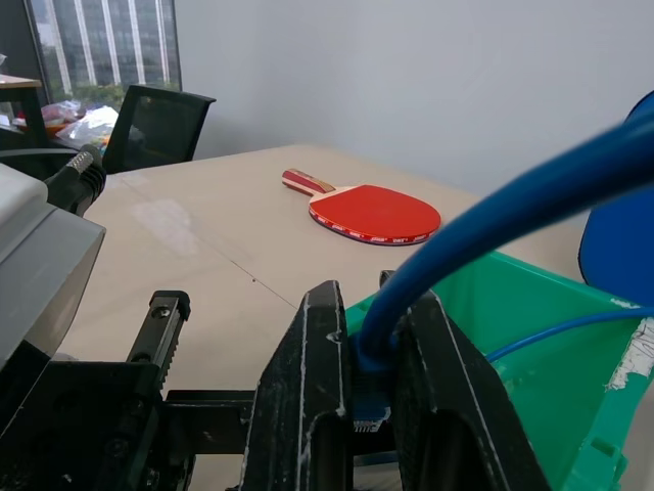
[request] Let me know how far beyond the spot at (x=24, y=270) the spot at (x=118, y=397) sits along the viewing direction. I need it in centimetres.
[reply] 2.3 cm.
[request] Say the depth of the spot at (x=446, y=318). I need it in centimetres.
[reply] 7.4 cm.
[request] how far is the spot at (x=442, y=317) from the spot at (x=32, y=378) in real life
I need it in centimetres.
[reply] 10.0 cm.
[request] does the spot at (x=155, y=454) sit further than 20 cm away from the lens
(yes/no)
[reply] No.
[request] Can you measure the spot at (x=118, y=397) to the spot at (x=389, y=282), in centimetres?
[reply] 8.7 cm.
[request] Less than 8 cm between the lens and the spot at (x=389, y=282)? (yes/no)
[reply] Yes.
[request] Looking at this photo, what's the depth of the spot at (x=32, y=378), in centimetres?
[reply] 10.0 cm.
